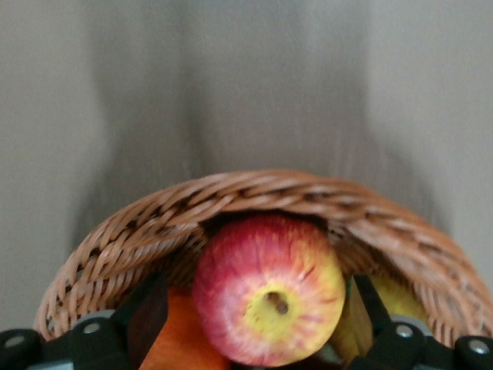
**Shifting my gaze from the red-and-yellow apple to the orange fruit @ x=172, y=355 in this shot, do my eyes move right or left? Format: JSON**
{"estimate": "left"}

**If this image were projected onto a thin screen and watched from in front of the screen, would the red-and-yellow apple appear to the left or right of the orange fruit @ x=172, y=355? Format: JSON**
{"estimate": "right"}

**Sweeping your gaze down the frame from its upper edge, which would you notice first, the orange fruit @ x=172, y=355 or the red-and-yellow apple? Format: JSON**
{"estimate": "the red-and-yellow apple"}

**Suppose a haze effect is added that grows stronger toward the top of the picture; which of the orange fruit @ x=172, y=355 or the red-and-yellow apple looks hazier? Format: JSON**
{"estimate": "the red-and-yellow apple"}

